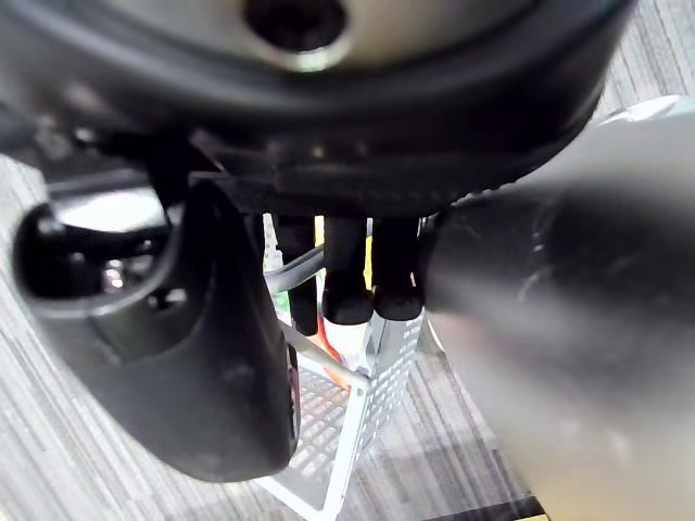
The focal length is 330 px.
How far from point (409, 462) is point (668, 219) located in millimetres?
832

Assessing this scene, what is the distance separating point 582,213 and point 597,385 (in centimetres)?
3.6

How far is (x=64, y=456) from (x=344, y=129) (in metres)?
1.496

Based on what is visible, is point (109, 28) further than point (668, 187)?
No

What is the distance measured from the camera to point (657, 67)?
51.1 centimetres

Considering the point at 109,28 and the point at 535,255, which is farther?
the point at 535,255

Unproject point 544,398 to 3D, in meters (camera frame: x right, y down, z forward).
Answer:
(0.043, 0.029, 0.073)

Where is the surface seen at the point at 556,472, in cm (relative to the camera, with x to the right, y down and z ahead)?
(4.5, 4.6, 7.3)

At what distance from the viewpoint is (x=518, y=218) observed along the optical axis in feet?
0.279

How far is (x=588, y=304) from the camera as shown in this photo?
6.6cm

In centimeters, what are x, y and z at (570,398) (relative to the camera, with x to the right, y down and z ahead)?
(4.5, 2.7, 6.7)

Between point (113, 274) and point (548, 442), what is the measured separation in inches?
3.63

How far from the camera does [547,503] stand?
0.257 ft

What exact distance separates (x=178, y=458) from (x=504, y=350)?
0.083 meters

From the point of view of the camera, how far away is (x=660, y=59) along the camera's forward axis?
0.508 metres

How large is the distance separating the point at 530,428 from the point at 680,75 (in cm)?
73.0

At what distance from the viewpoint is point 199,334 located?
0.195 feet

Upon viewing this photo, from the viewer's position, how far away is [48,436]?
1.037 m

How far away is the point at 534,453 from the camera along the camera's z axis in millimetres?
78

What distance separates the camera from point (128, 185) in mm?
49

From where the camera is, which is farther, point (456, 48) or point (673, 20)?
point (673, 20)

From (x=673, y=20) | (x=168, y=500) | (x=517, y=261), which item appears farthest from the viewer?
(x=168, y=500)

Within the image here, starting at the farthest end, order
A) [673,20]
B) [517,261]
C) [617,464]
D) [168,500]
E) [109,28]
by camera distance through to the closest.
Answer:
[168,500]
[673,20]
[517,261]
[617,464]
[109,28]
